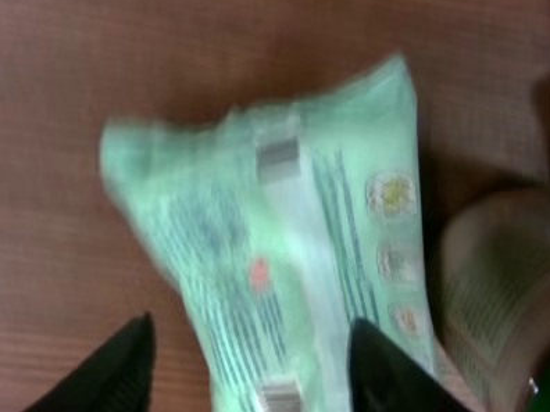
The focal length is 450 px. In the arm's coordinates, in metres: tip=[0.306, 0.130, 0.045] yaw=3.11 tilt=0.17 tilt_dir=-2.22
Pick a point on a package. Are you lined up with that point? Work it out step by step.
Package: at (270, 200)
Where the gripper would land: (240, 268)
Error right in the image: about 0.007 m
Error up in the image: about 0.019 m
Image right, in the arm's axes = (cos(yaw), sin(yaw)) = (cos(3.11), sin(3.11)) = (-1.000, 0.032)
Image up, in the arm's axes = (-sin(yaw), cos(yaw)) = (-0.032, -1.000)
Move = error right * image right + error up * image up = 0.007 * (-1.000, 0.032) + 0.019 * (-0.032, -1.000) = (-0.008, -0.019) m
Goal = tip + move = (0.306, 0.130) + (-0.008, -0.019) = (0.298, 0.111) m
Distance to move = sqrt((-0.008)^2 + (-0.019)^2) = 0.021 m
Lined up (within 0.02 m)? 0.021 >= 0.02, so no
